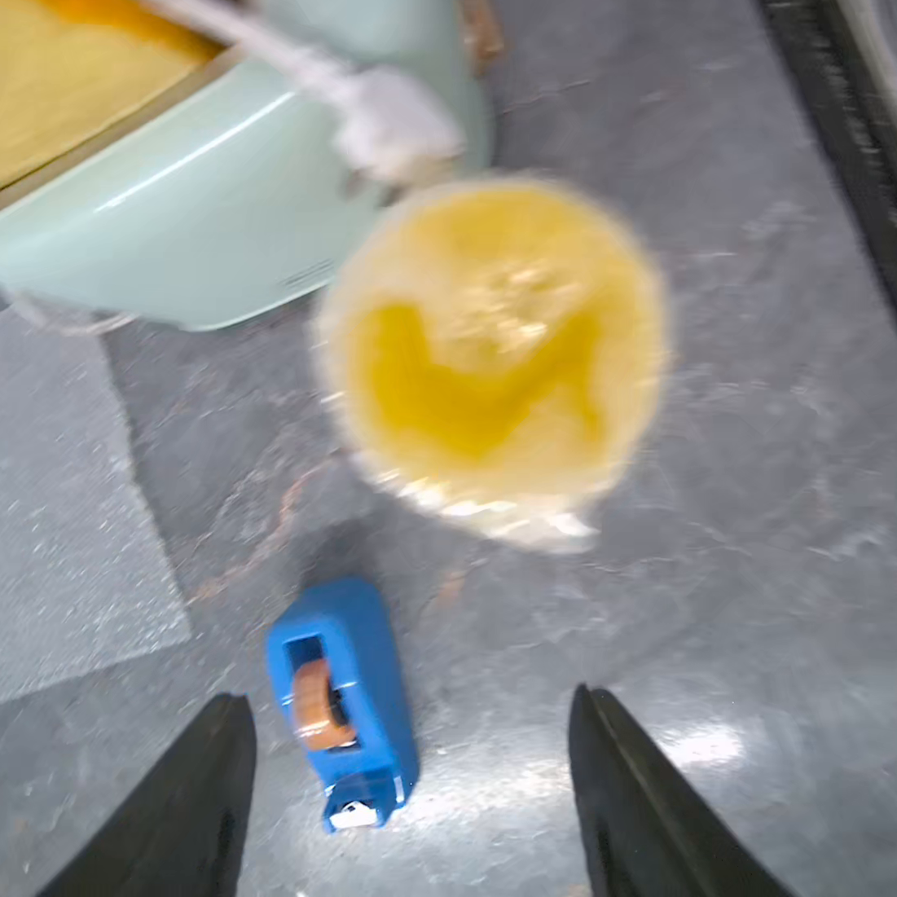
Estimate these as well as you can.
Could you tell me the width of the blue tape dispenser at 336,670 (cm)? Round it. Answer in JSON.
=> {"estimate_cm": 7}
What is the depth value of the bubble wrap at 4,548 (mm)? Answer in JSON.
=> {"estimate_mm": 414}
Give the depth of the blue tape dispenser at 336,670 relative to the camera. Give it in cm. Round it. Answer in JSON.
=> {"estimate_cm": 29}
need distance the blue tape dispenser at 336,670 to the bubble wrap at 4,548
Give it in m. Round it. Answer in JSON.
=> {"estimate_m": 0.30}
